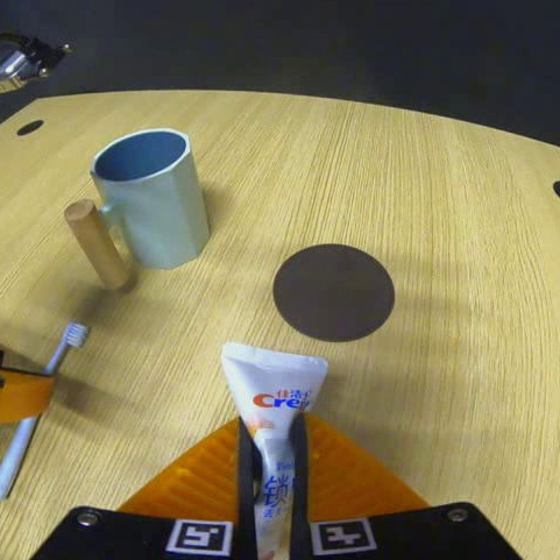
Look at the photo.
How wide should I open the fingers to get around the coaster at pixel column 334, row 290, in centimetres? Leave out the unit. 8.3
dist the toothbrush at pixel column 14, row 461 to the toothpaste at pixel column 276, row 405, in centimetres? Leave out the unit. 18.6
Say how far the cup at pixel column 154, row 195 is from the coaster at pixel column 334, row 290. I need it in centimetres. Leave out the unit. 13.4
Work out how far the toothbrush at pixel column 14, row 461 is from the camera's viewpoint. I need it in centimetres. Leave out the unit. 16.2
